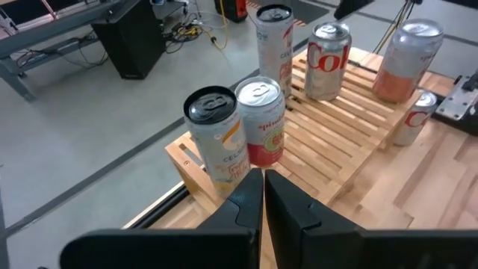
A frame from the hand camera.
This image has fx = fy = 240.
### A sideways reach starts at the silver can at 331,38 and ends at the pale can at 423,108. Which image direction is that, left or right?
right

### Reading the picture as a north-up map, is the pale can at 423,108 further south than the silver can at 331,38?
yes

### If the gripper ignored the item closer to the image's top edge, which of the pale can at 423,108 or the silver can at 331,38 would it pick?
the pale can

